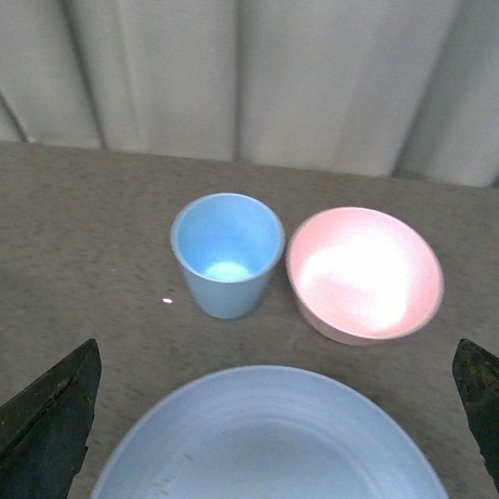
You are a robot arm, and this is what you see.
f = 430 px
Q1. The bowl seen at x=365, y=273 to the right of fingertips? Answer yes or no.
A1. Yes

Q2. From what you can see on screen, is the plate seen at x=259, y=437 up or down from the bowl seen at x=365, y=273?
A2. down

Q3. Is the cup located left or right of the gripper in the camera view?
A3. left

